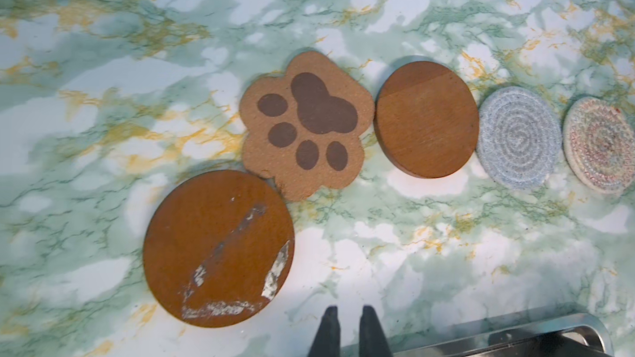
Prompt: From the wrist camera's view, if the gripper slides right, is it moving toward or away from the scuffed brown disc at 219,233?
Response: Away from.

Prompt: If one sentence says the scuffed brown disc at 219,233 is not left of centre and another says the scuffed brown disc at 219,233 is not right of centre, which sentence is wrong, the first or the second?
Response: The first.

